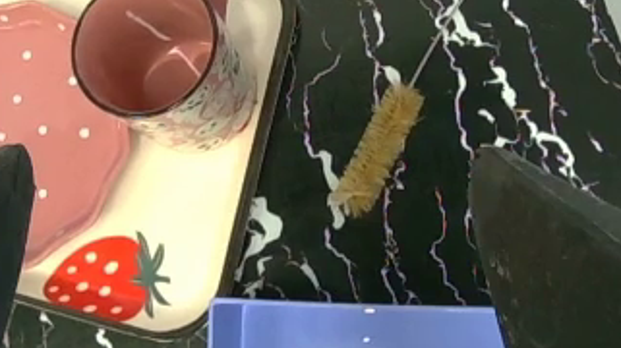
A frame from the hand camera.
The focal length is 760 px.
Tell me how far into the scene the tray at (x=178, y=203) sits, measured from the camera. Report lengths in m. -> 0.517
Sideways, where's the tray at (x=178, y=203) compared to the fingertips? Report lengths in m. -> 0.051 to the left
